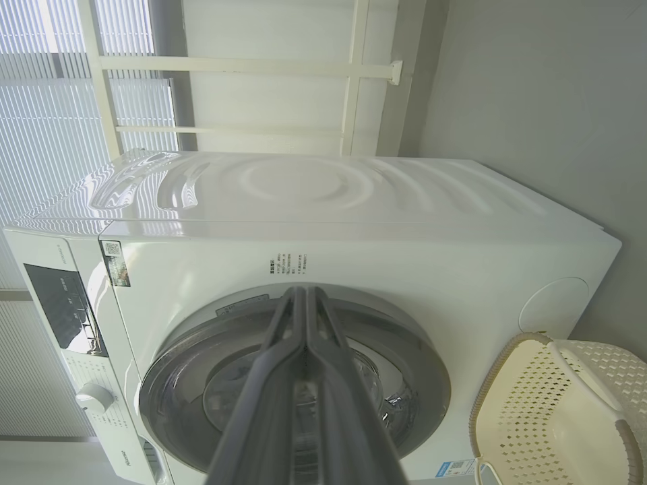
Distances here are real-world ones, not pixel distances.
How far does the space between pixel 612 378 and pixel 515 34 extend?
0.66 m

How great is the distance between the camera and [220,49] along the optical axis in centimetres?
103.3

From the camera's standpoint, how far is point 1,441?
1.90 meters

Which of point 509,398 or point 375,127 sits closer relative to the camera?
point 509,398

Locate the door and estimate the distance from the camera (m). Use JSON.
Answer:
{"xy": [425, 377], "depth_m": 0.472}

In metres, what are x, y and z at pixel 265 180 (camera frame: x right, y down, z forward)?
(-0.102, -0.107, 0.570)

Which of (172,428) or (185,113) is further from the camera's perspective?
(185,113)

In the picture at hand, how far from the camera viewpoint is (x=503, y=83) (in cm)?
73.6

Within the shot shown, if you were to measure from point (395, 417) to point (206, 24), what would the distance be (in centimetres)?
118.3

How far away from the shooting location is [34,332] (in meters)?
1.56

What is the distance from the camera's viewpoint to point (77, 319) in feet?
1.39

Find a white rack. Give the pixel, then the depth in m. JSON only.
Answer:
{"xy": [242, 67], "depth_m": 1.016}

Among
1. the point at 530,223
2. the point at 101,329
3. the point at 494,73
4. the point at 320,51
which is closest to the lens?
the point at 101,329

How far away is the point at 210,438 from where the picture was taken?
53.7 cm

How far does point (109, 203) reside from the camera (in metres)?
0.45

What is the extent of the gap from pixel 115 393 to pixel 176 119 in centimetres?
96.7

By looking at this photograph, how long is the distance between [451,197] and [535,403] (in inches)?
14.53

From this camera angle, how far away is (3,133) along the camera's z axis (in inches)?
45.05

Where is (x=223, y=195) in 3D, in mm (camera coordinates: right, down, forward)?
(-155, -71, 496)
